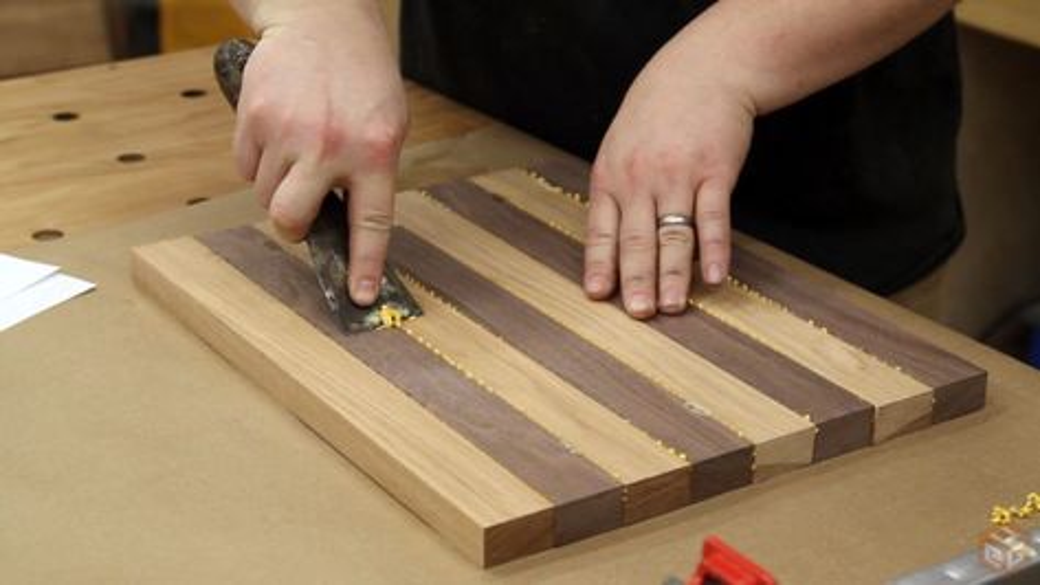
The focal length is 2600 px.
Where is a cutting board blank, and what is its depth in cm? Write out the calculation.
Position in the image: (550, 368)
Edge pixels: (135, 276), (979, 407)
Span in pixels = √((979 − 135)² + (407 − 276)²) = 854 px
Real span ≈ 46.0 cm
Depth = focal length × real span / span in pixels = 2600 × 46.0 / 854 = 140.0 cm
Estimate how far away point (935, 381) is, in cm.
140.7
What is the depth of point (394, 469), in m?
1.316
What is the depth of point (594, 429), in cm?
133.9
